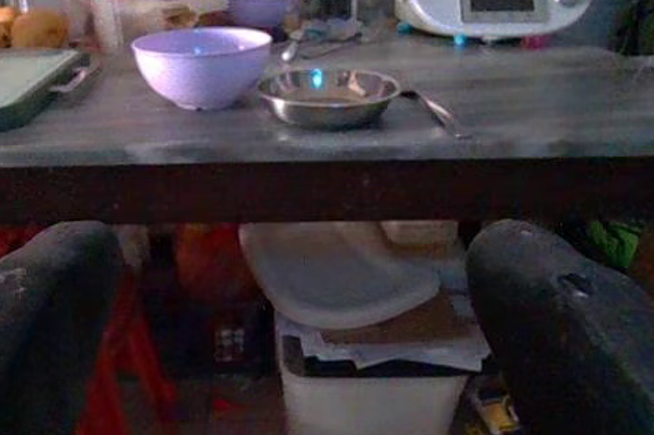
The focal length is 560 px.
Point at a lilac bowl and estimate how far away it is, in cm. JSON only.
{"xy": [202, 63], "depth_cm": 49.8}
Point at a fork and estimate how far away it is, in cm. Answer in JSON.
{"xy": [436, 110], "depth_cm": 52.2}
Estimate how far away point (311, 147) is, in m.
0.469
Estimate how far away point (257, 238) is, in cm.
109.3
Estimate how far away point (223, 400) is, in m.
1.131
